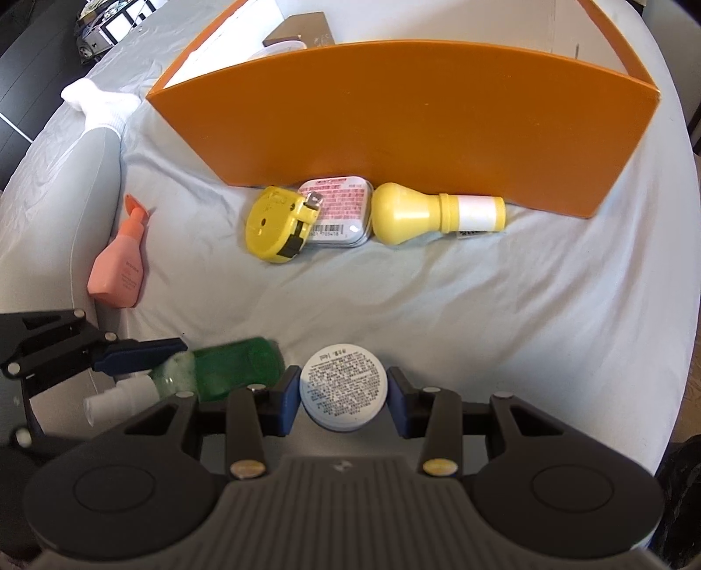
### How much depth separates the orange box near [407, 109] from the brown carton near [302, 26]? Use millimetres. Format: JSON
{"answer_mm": 94}

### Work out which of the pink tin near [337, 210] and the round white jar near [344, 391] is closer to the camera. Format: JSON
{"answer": "round white jar"}

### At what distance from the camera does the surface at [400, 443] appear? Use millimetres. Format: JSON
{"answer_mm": 164}

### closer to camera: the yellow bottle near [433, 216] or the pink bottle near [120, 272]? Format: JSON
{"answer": "yellow bottle"}

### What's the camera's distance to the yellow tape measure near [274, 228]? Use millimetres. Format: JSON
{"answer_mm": 196}

